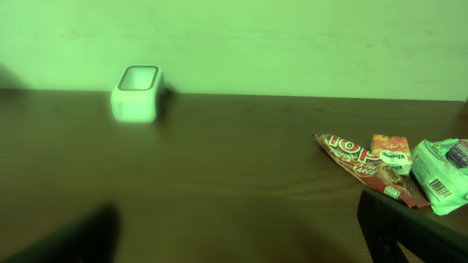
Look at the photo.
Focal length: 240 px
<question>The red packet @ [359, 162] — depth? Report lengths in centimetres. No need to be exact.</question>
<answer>35 cm, roughly.</answer>
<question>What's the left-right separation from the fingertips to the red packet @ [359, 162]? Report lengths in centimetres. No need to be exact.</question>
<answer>19 cm to the right or so.</answer>
